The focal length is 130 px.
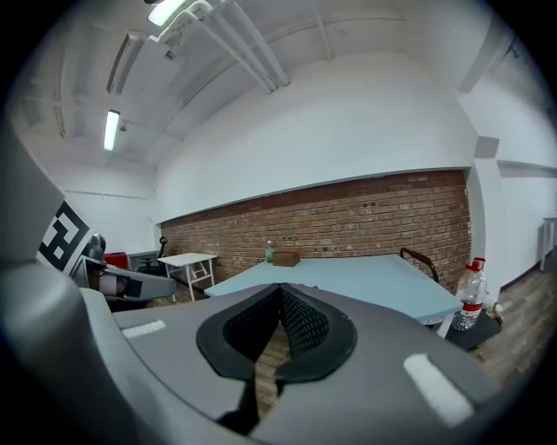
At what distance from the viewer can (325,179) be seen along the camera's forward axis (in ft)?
3.345

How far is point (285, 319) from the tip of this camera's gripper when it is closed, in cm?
3.3

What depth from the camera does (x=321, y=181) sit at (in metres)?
1.036

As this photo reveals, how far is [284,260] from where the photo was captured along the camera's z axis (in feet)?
3.408

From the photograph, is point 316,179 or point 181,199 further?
point 181,199

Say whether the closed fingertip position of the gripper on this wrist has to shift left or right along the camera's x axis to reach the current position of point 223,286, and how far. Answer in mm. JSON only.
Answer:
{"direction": "left", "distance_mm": 346}

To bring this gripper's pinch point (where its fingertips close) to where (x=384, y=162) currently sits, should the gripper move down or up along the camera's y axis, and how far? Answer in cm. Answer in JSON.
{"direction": "up", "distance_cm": 50.1}

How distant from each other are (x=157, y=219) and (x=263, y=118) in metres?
3.580

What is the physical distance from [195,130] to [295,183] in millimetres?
2430

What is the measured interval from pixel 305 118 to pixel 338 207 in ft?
3.021

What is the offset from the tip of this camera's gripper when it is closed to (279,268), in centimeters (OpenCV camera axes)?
(0.5, 32.7, 90.5)

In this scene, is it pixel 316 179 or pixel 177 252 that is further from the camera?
pixel 177 252

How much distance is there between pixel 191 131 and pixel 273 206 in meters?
2.522

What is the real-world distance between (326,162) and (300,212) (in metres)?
0.507

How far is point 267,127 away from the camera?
126.3cm

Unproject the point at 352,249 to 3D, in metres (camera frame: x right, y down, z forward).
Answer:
(0.632, 0.255, 1.042)

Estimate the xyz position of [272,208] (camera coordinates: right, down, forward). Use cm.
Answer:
(-7.6, -13.2, 138.2)

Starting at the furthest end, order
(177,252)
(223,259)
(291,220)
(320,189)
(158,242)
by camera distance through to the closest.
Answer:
(158,242)
(177,252)
(223,259)
(291,220)
(320,189)

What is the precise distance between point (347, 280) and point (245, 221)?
4.042 feet

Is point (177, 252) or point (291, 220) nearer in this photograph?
point (291, 220)

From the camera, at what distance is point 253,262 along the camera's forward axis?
4.876ft

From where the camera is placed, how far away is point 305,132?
3.548 feet

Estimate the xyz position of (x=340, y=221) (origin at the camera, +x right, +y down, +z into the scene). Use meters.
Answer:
(0.532, 0.005, 1.092)

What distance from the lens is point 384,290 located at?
1.512ft

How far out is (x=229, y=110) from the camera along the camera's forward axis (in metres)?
1.570

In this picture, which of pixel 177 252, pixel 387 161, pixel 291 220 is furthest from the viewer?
pixel 177 252

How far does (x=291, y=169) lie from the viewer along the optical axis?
1.150m
